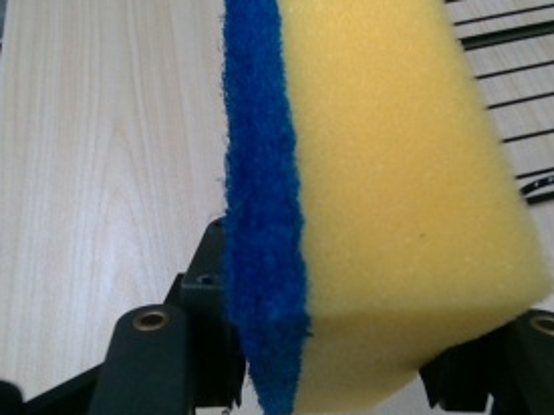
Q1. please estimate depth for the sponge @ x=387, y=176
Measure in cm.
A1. 5.3

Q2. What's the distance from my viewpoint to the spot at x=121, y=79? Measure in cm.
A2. 25.6

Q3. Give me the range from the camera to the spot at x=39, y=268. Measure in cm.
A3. 20.2

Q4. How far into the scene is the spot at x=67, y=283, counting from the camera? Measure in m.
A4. 0.198

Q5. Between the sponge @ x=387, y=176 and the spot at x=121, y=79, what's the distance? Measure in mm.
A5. 239

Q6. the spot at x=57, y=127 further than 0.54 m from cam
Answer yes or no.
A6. No.

